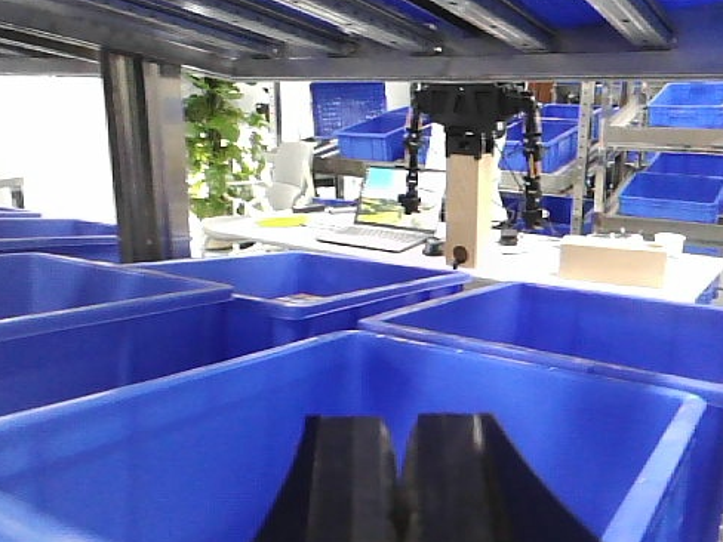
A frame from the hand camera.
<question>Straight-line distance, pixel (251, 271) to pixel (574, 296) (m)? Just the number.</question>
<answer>0.474</answer>
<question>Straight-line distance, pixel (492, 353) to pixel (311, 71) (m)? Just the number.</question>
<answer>0.632</answer>
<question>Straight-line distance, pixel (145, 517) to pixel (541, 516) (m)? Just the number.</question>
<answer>0.415</answer>
